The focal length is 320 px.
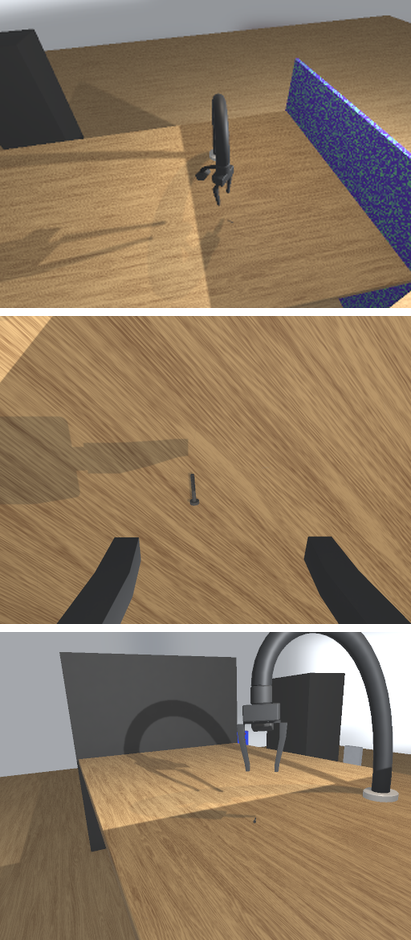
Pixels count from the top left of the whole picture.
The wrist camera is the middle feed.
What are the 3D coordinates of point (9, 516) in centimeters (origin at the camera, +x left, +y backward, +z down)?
(15.2, -24.6, 3.7)

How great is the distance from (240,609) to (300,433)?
177mm

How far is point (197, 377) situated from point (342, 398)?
3.94 inches

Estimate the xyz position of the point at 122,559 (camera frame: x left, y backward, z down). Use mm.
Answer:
(27, -104, 29)

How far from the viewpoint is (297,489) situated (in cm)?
24.7

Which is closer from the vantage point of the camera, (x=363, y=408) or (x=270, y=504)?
(x=363, y=408)

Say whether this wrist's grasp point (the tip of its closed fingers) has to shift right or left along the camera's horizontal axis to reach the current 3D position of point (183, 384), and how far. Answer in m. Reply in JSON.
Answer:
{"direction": "left", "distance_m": 0.021}

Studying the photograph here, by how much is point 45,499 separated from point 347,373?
23.4 centimetres

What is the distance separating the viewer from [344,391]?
0.705 ft

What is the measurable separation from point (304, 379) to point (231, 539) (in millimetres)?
138

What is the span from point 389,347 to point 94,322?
0.609 ft

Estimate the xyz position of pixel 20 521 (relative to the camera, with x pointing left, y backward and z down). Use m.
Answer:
(0.144, -0.248, 0.040)

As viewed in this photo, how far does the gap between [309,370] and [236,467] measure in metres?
0.08

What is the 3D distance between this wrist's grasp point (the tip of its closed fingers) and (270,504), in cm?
14.0

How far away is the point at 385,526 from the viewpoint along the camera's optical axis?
266 mm

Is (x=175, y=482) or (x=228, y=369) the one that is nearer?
(x=228, y=369)

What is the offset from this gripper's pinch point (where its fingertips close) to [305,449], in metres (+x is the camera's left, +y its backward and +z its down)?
(-0.066, -0.114, -0.044)

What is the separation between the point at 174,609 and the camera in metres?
0.30

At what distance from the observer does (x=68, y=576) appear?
27.4 cm

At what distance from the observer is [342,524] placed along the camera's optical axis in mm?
263

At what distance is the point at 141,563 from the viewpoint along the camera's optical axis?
272mm

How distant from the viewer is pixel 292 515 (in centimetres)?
25.7

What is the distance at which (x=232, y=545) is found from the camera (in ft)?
0.88
